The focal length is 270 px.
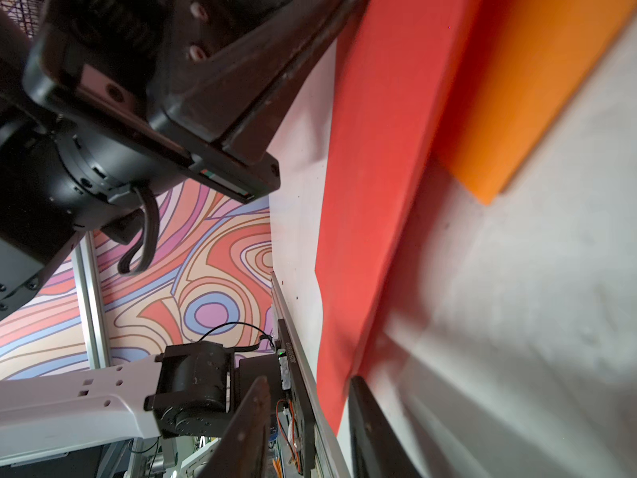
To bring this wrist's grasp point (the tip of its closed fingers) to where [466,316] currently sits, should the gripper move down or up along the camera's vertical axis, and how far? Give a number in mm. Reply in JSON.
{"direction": "up", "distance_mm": 34}

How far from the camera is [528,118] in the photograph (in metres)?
0.041

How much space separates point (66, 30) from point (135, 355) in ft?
2.175

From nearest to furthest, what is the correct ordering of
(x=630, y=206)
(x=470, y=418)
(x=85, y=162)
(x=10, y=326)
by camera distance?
(x=630, y=206)
(x=470, y=418)
(x=85, y=162)
(x=10, y=326)

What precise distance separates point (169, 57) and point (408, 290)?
114 mm

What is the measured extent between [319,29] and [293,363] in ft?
0.967

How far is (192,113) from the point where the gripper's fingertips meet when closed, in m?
0.104

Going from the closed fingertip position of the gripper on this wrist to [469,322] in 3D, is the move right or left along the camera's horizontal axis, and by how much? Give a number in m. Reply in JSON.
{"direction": "right", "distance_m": 0.035}

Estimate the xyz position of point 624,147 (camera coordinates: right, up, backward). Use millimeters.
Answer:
(37, 10, -33)

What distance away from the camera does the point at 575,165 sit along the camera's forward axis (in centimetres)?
3.8

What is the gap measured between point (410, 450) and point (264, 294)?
579mm

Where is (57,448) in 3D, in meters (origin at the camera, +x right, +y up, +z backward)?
(-0.249, -0.186, -0.248)

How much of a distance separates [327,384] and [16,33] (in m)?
0.225

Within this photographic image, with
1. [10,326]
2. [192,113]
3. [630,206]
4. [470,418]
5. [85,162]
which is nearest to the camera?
[630,206]

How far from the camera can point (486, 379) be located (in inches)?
2.25

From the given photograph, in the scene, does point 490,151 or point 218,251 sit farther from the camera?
point 218,251

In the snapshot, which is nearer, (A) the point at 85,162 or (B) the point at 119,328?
(A) the point at 85,162

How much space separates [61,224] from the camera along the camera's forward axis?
15.6cm

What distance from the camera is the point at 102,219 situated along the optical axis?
159mm

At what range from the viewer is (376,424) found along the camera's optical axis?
0.070 metres

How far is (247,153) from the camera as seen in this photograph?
120 mm

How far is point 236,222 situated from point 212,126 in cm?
52.5

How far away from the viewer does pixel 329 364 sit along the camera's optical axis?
0.462ft

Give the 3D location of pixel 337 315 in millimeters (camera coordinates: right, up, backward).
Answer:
(8, -33, -125)

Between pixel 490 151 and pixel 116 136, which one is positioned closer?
pixel 490 151

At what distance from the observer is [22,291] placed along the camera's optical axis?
0.508 feet

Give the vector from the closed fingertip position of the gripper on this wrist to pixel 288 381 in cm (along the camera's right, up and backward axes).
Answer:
(-3.4, -10.3, -21.4)
